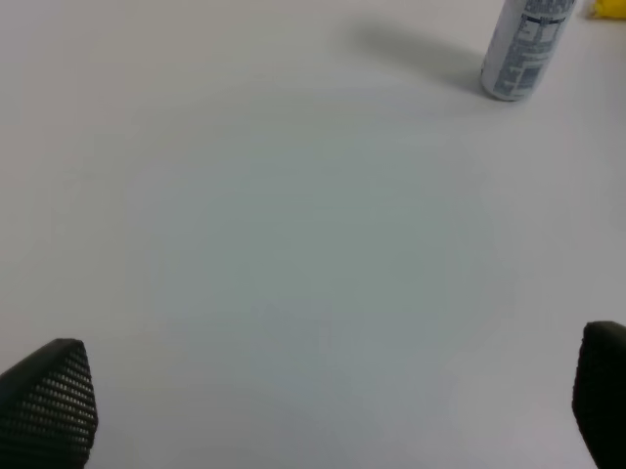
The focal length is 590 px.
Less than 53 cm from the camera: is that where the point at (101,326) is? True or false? true
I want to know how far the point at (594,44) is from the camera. 54.2 cm
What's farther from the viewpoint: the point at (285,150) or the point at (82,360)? the point at (285,150)
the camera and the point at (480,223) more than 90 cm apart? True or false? false
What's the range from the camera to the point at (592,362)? 11.3 cm
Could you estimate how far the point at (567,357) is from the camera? 36.5 cm
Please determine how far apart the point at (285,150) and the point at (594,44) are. 30.6 cm
